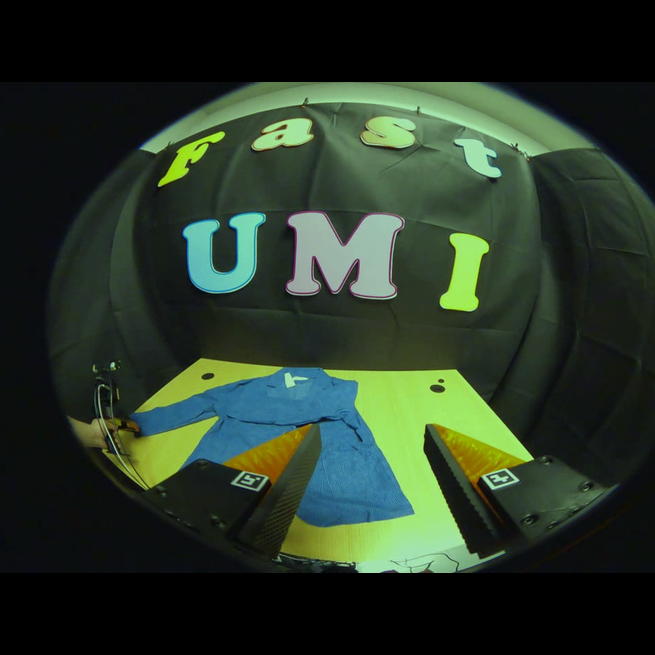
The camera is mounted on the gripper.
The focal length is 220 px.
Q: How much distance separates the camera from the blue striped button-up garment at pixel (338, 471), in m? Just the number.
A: 0.356
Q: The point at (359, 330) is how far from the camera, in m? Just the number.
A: 0.776
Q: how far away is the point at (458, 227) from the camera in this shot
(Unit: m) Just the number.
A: 0.591
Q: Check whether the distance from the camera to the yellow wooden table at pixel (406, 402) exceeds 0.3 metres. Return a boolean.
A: true
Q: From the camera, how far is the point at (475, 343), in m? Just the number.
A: 0.751
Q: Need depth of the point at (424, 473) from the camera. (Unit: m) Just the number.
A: 0.332
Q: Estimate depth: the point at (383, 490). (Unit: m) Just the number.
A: 0.294
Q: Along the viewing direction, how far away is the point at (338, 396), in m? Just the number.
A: 0.645
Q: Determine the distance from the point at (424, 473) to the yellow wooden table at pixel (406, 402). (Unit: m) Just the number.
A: 0.300
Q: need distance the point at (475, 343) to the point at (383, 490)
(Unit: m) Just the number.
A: 0.745
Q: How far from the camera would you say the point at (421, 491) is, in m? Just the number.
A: 0.282
